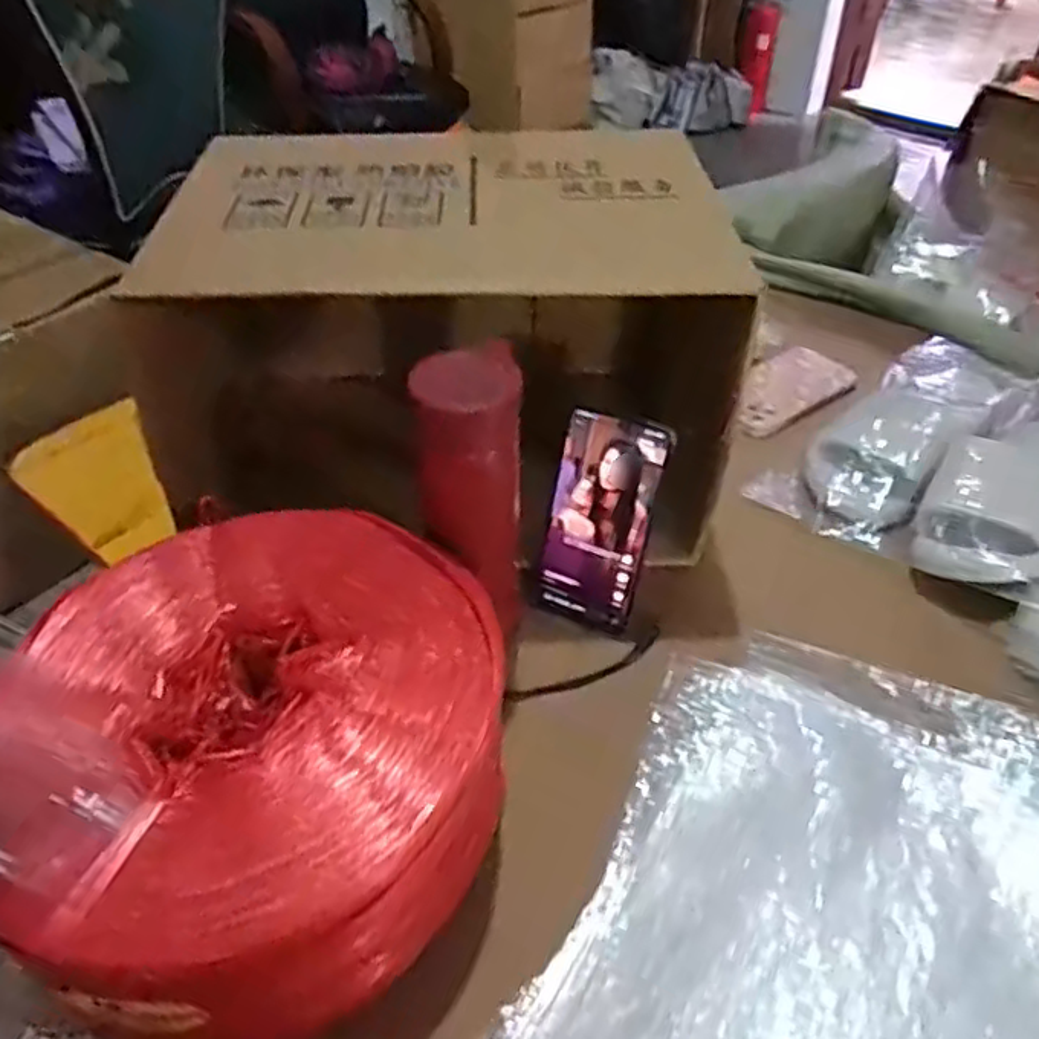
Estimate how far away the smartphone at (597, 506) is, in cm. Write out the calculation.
Edges: (625, 420), (572, 618)
Real span across the line of sight: about 14.8 cm
Span in pixels = sqrt((625 - 572)^2 + (618 - 420)^2) = 205 px
Focal length: about 870 px
Distance from the camera = focal length * real span / span in pixels = 870 * 14.8 / 205 = 62.8 cm
